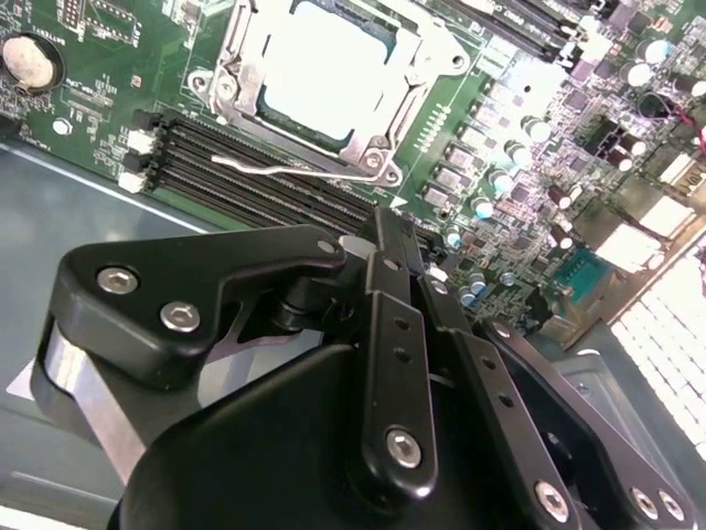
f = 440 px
Report the depth value at the spot at (524, 424). (in m)
It's roughly 0.079 m from the lens.
Depth of the motherboard at (100, 99) from the viewer, in m?
The motherboard at (100, 99) sits about 0.192 m away.
Find which of the cpu cover at (370, 137) and the spot at (287, 421) lies farther from the camera.
I think the cpu cover at (370, 137).
Report the depth value at the spot at (38, 239). (in m)
0.166 m or so.
Tell me the distance between the camera and the spot at (376, 136). (in m)
Its depth is about 0.192 m.
Kindly provide the distance between the cpu cover at (370, 137) and the motherboard at (100, 99). (in m)
About 0.121 m.
Out of the spot at (514, 432) and the spot at (699, 255), which one is the farther away?
The spot at (699, 255).
